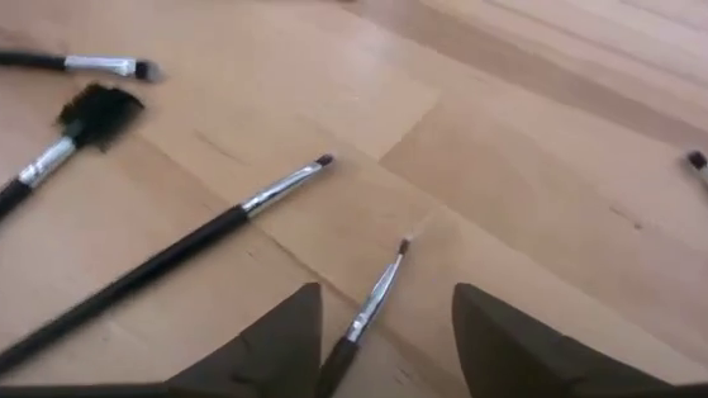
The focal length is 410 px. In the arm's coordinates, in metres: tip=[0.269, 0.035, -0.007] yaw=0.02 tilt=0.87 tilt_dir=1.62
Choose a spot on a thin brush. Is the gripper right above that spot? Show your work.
Thin brush: at (375, 294)
Going straight down, the gripper lands at: (389, 318)
Gap right in the picture ≈ -0.004 m
Gap up in the picture ≈ 0.008 m
Picture right, in the arm's axes = (cos(yaw), sin(yaw)) = (cos(0.02), sin(0.02)) = (1.000, 0.020)
Picture up, in the arm's axes = (-sin(yaw), cos(yaw)) = (-0.020, 1.000)
Move = gap right × picture right + gap up × picture up = -0.004 × (1.000, 0.020) + 0.008 × (-0.020, 1.000) = (-0.004, 0.008) m
Target = tip + move = (0.269, 0.035) + (-0.004, 0.008) = (0.265, 0.043) m
Distance to move = √((-0.004)² + 0.008²) = 0.009 m
Lined up (within 0.02 m)? 0.009 < 0.02, so yes
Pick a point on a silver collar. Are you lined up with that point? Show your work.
Silver collar: at (283, 189)
Going straight down, the gripper lands at: (389, 318)
Gap right in the picture ≈ -0.036 m
Gap up in the picture ≈ 0.046 m
Picture right, in the arm's axes = (cos(yaw), sin(yaw)) = (cos(0.02), sin(0.02)) = (1.000, 0.020)
Picture up, in the arm's axes = (-sin(yaw), cos(yaw)) = (-0.020, 1.000)
Move = gap right × picture right + gap up × picture up = -0.036 × (1.000, 0.020) + 0.046 × (-0.020, 1.000) = (-0.037, 0.045) m
Target = tip + move = (0.269, 0.035) + (-0.037, 0.045) = (0.232, 0.080) m
Distance to move = √((-0.037)² + 0.045²) = 0.058 m
Lined up (within 0.02 m)? 0.058 ≥ 0.02, so no
